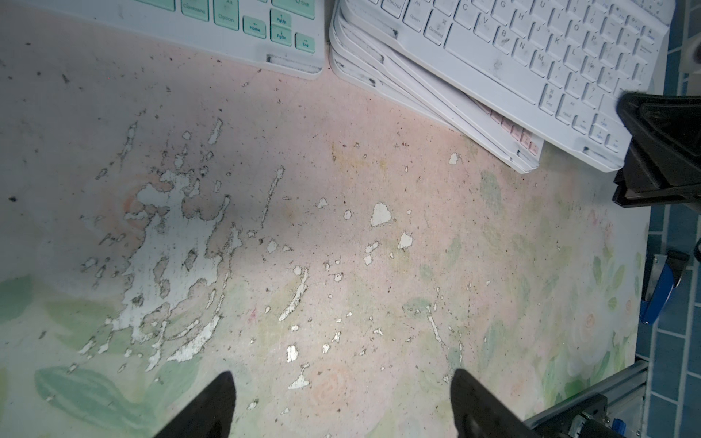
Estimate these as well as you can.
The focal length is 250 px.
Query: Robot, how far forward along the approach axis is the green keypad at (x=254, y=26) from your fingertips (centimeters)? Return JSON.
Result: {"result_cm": 13.0}
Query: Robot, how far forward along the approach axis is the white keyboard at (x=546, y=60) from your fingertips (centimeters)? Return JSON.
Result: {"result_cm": 17.7}
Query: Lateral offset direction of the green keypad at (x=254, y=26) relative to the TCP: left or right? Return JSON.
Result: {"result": "left"}
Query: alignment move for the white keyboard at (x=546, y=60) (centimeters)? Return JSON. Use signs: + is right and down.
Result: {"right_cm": 16.6, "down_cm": -11.2}
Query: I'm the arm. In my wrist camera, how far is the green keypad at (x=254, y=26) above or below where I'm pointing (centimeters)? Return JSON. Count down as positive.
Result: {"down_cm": -12.4}
